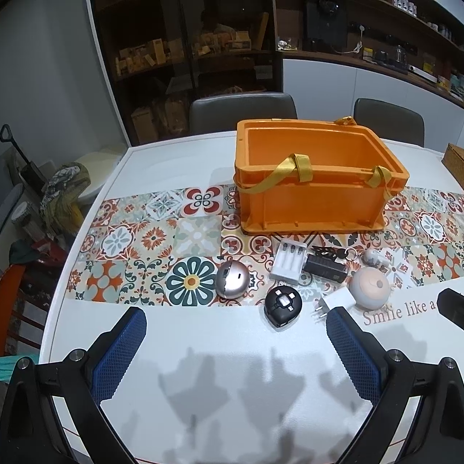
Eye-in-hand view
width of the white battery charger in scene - 5.0 cm
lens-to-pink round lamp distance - 29.3 cm
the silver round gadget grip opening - 5.2 cm
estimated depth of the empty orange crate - 30.9 cm
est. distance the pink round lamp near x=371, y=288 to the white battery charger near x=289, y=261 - 14.5 cm
